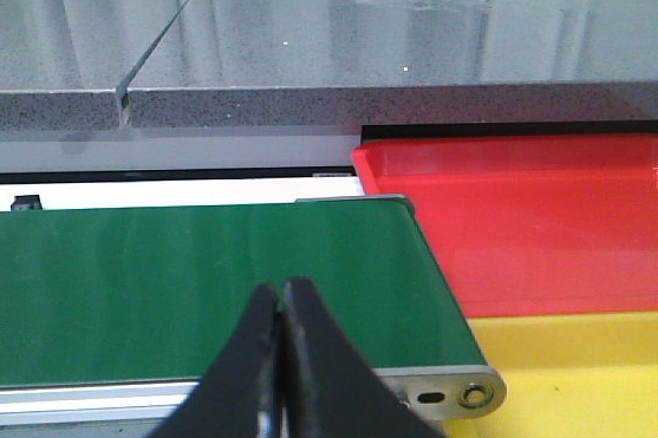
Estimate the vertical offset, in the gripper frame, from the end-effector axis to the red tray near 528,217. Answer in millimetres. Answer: 142 mm down
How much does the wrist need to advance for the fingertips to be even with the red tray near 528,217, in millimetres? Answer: 352 mm
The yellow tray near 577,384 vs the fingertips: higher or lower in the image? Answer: lower
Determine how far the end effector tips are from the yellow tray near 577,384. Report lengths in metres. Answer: 0.286 m
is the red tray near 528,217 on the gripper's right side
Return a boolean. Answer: true
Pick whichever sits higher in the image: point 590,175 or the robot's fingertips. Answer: point 590,175
